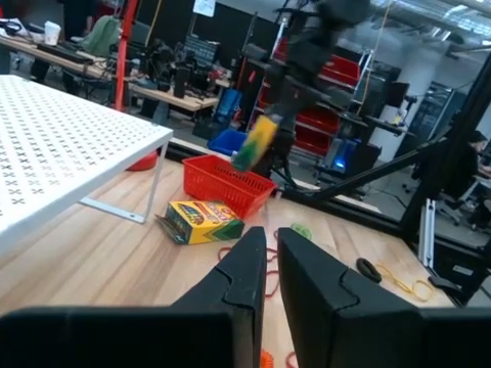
Considering only the image, should the white perforated stand at (19, 146) be slid left or right to align with the gripper? Answer: right
Toward which side of the frame must the white perforated stand at (19, 146) be moved to get to the yellow-and-green crayon box at (196, 223)? Say left or right. Answer: right
On the screen, to get to the white perforated stand at (19, 146), which vertical direction does the yellow-and-green crayon box at (196, 223) need to take? Answer: up
From the camera's point of view, does the yellow-and-green crayon box at (196, 223) need to move closer or farther to get to the white perforated stand at (19, 146)? Answer: closer
